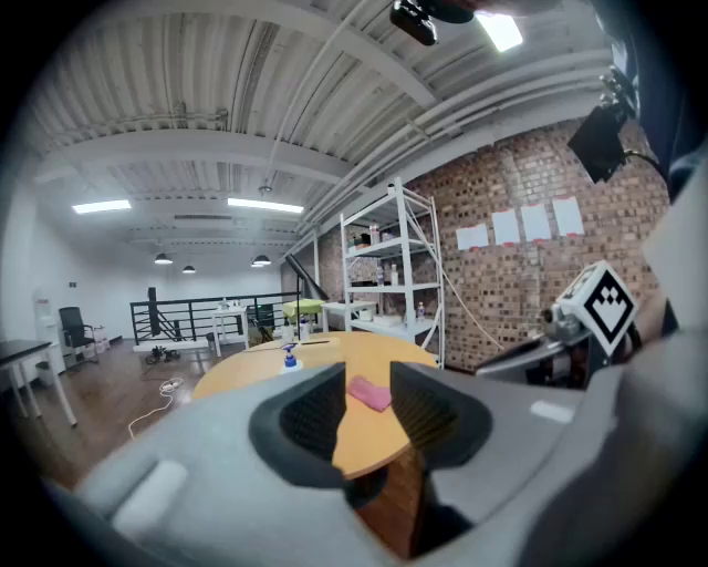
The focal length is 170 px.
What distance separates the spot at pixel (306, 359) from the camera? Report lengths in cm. 64.1 cm
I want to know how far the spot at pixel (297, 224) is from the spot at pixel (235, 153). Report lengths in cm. 273.4 cm
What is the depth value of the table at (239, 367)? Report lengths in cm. 58.8 cm
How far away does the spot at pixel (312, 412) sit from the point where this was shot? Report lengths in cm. 6.6 cm
